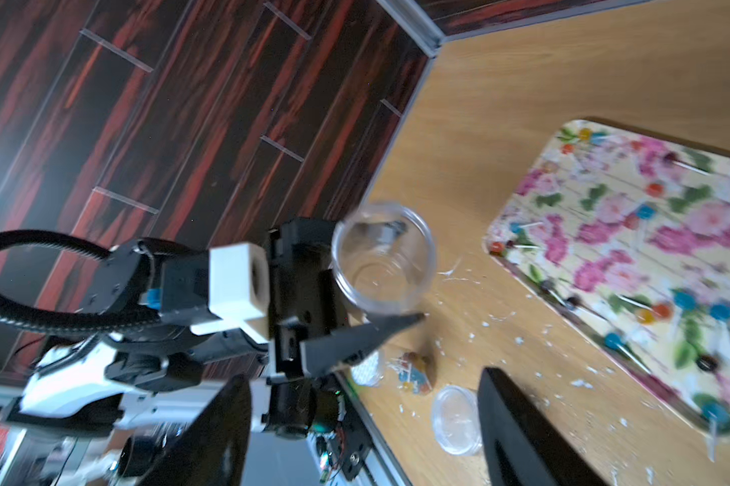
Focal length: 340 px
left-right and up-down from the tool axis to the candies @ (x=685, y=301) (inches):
right 11.9, down 5.3
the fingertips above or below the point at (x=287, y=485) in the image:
above
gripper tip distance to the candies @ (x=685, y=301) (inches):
14.9
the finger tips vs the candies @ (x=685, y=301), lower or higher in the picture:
lower
